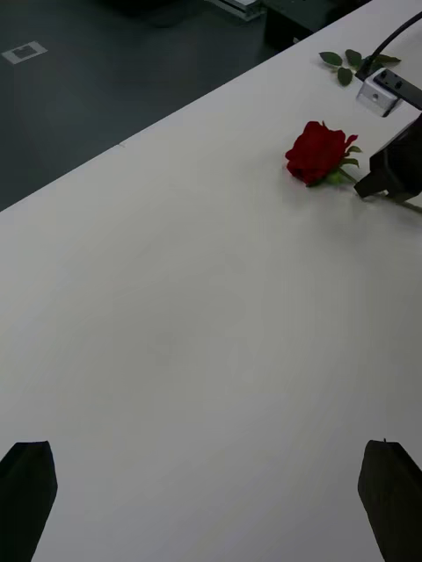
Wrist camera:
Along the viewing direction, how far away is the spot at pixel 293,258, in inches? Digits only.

16.3

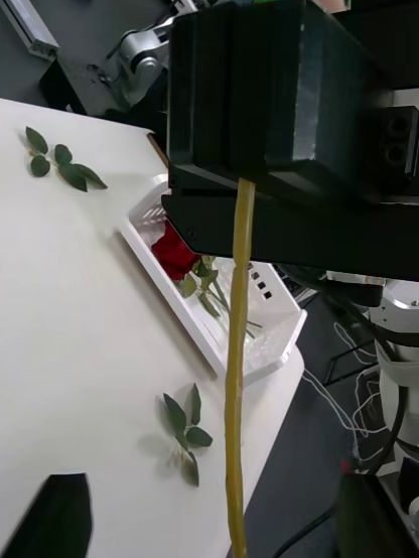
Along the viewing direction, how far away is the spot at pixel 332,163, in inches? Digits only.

3.1

